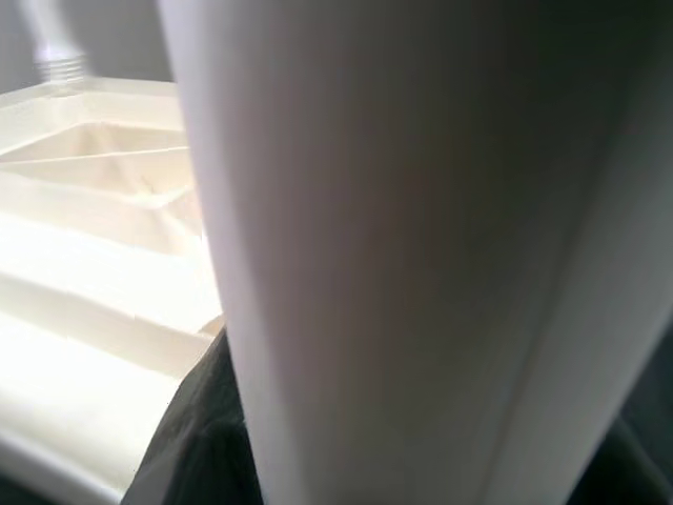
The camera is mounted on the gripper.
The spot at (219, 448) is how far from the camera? Around 0.061 m.
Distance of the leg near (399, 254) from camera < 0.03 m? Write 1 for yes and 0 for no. 0
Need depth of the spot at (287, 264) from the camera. Around 0.064 m.
